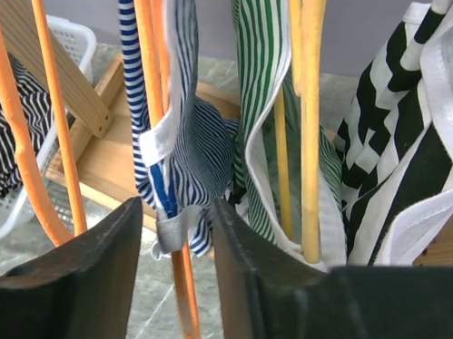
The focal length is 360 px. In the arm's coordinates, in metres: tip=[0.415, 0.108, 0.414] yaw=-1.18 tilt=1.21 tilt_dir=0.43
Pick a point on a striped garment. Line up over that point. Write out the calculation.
Striped garment: pixel (404, 135)
Going straight down, the gripper lands at: (175, 204)
Error right in the picture ≈ 0.132 m
Error up in the picture ≈ 0.056 m
Picture right, in the arm's axes = (cos(yaw), sin(yaw)) = (cos(-1.18), sin(-1.18)) = (0.381, -0.925)
Picture up, in the arm's axes = (-sin(yaw), cos(yaw)) = (0.925, 0.381)
Move = error right × picture right + error up × picture up = 0.132 × (0.381, -0.925) + 0.056 × (0.925, 0.381) = (0.102, -0.101) m
Goal = tip + move = (0.415, 0.108) + (0.102, -0.101) = (0.517, 0.007) m
Distance to move = √(0.102² + (-0.101)²) = 0.144 m
Lined up before moving (within 0.02 m)? 0.144 ≥ 0.02, so no
